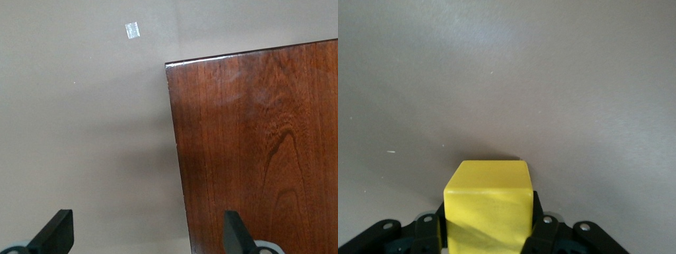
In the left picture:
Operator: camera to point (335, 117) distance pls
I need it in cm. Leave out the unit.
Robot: 35.3
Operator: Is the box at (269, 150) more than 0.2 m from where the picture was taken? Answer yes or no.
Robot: yes
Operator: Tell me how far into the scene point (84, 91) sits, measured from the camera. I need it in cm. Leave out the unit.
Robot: 55.1
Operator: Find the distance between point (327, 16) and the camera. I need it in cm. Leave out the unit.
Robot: 51.7
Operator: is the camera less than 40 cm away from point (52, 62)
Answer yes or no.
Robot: no
